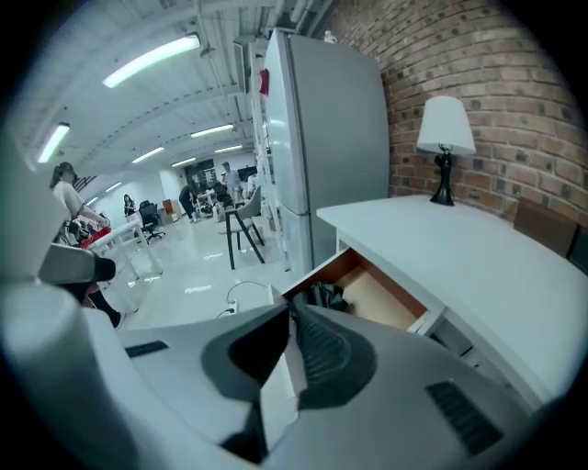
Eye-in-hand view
Prompt: how far behind the umbrella at pixel (x=322, y=295), depth-wise, is the point at (x=218, y=278)? No need to be exact. Reply in plain English.
Response: 960 mm farther.

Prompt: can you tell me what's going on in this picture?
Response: a gripper's view of a white table with an open drawer holding something black, next to a tall fridge and a brick wall, with people in a bright open room behind.

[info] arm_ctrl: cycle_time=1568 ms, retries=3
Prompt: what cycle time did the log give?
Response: 1568 ms

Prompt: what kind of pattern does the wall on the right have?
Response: a brick pattern

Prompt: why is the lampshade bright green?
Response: it's not green, it's white

